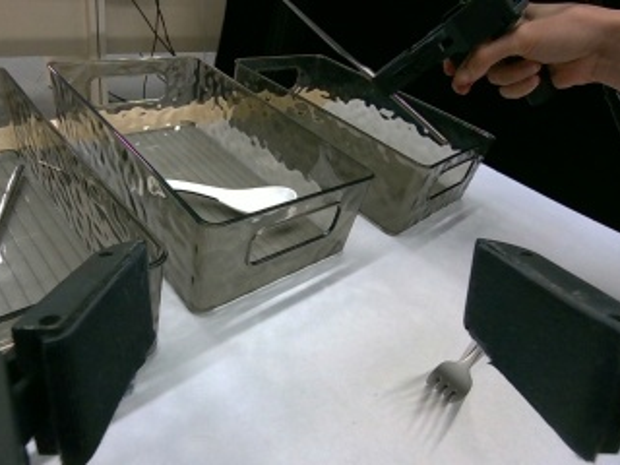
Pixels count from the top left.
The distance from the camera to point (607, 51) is thirty-four centimetres.
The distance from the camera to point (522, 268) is nine centimetres.
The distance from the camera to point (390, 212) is forty centimetres.
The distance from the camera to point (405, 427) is twenty-five centimetres.
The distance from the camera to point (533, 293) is eight centimetres.
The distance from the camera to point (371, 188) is forty centimetres.
